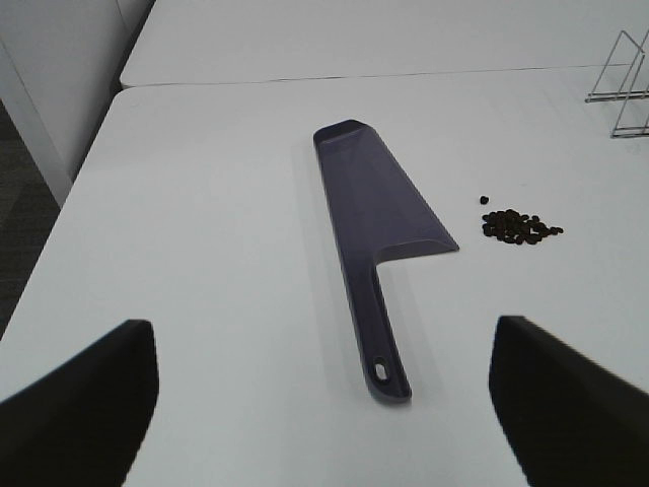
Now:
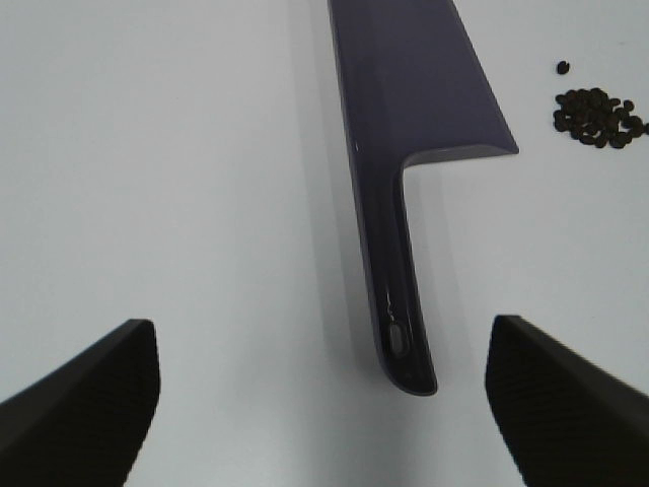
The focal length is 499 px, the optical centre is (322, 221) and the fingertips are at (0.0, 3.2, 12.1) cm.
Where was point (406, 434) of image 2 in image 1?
[392, 441]
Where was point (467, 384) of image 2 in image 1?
[439, 403]
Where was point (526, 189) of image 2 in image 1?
[470, 272]
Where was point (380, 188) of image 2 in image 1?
[361, 274]
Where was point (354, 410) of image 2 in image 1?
[350, 426]
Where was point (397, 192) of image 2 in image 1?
[374, 275]
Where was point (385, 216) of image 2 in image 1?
[366, 291]
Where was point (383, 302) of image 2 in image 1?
[368, 345]
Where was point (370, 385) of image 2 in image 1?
[362, 407]
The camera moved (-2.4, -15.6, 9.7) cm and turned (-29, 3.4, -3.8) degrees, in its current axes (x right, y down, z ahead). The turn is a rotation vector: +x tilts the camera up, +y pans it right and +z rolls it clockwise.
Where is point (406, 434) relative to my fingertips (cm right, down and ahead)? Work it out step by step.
In image 1: (392, 441)
Lens distortion: small
With the camera's turn undone = (392, 441) rotated by (29, -3.4, 3.8) degrees = (352, 178)
Shift in y = 178 - 434 = -256 px
Pixels from centre = 178 - 221 = -43 px
Depth = (focal length × move down - pixels from centre × move ahead) / shift = (499 × (-15.6) - (-43) × 9.7) / (-256) = (-7784.4 - (-417.1)) / (-256) = -7367.3 / (-256) = 28.8 cm
Right of the camera = (x - centre x) × depth / focal length = (406 - 322) × 28.8 / 499 = 4.8 cm
Down from the camera = (y - centre y) × depth / focal length = (434 - 221) × 28.8 / 499 = 12.3 cm
From the fingertips = (right, down, depth) - fingertips = (4.8, 12.3, 28.8) - (0.0, 3.2, 12.1) = (4.8, 9.1, 16.7) cm
Is that point where the fingertips would close? no
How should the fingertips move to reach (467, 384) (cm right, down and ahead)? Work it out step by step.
In image 1: (439, 403)
Lens distortion: small
With the camera's turn undone = (439, 403) rotated by (29, -3.4, 3.8) degrees = (399, 148)
Shift in y = 148 - 384 = -236 px
Pixels from centre = 148 - 221 = -73 px
Depth = (focal length × move down - pixels from centre × move ahead) / shift = (499 × (-15.6) - (-73) × 9.7) / (-236) = (-7784.4 - (-708.1)) / (-236) = -7076.3 / (-236) = 30.0 cm
Right of the camera = (x - centre x) × depth / focal length = (467 - 322) × 30.0 / 499 = 8.7 cm
Down from the camera = (y - centre y) × depth / focal length = (384 - 221) × 30.0 / 499 = 9.8 cm
From the fingertips = (right, down, depth) - fingertips = (8.7, 9.8, 30.0) - (0.0, 3.2, 12.1) = (8.7, 6.6, 17.9) cm
Is that point where the fingertips would close? no
